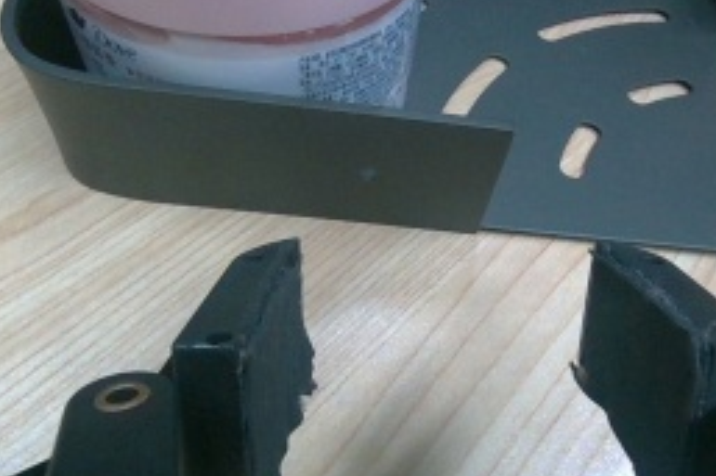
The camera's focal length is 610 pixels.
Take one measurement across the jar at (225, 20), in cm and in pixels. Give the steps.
Physical size ≈ 8.1 cm
Edges: (68, 20), (416, 20)
Size in the image = 416 − 68 = 348 px
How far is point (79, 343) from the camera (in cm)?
14.2
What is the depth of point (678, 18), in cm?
23.4
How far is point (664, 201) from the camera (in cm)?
18.1
